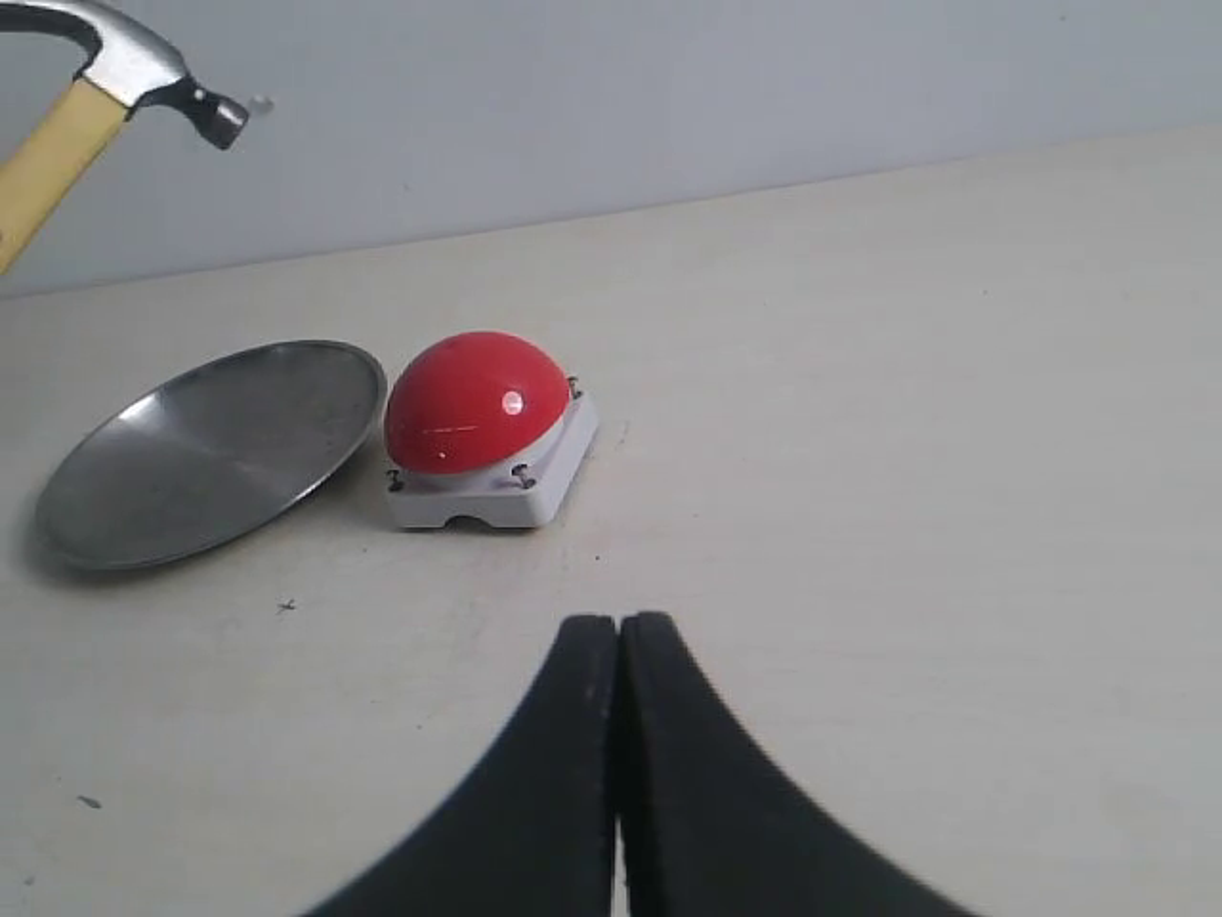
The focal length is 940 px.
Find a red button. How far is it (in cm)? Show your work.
Location: (482, 392)
Edge pixels: (387, 422), (566, 377)
Size in pixels = sqrt((566 - 387)**2 + (422 - 377)**2) = 185 px
True size ~ 9.0 cm
Depth = focal length * true size / size in pixels = 940 * 9.0 / 185 = 45.7 cm
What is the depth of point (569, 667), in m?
0.100
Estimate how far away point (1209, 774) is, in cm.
27.9
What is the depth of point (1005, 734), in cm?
30.5
